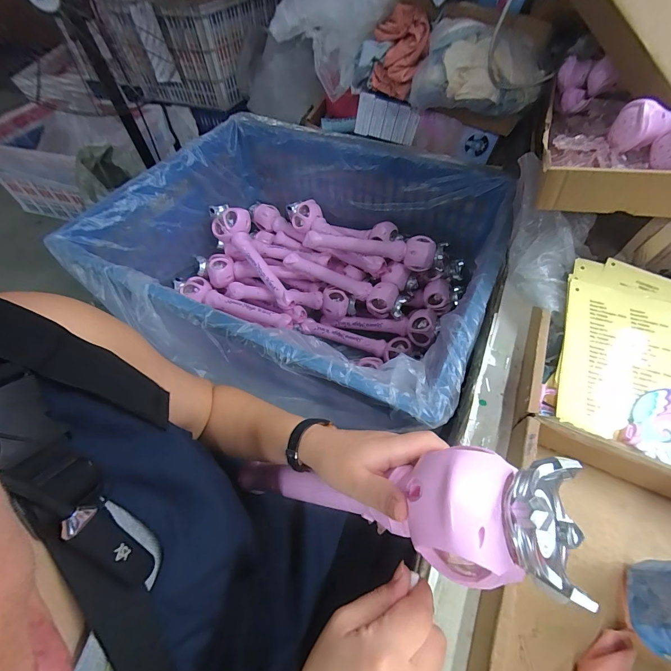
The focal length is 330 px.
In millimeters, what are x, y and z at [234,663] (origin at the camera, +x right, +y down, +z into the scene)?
(-99, 322, 322)

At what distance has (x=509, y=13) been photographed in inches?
23.45

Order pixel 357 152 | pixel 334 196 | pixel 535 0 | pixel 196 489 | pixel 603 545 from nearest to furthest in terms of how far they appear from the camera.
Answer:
1. pixel 196 489
2. pixel 603 545
3. pixel 535 0
4. pixel 357 152
5. pixel 334 196

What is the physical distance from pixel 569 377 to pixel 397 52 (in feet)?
2.326

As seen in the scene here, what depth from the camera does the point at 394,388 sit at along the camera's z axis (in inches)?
17.24

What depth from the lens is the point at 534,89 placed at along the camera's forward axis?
62.3 cm

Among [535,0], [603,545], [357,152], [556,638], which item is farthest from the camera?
[357,152]

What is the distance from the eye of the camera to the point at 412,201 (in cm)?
83.7

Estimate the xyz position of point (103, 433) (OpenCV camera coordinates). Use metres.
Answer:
(-0.145, 0.061, 0.206)

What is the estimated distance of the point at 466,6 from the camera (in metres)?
0.617

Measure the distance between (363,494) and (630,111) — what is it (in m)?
0.544

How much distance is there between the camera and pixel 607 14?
0.464m

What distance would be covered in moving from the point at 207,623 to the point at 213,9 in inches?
72.89

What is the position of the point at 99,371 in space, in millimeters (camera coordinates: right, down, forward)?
(-146, 23, 204)

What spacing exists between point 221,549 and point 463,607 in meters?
0.248

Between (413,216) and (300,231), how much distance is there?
1.140 feet

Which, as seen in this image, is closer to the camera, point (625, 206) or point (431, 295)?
point (625, 206)

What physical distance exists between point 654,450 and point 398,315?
22.30 inches

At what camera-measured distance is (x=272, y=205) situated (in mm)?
1058

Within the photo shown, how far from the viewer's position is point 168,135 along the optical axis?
1806 millimetres

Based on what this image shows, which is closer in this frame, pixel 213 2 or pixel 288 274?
pixel 288 274

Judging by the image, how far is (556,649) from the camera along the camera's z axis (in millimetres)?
300
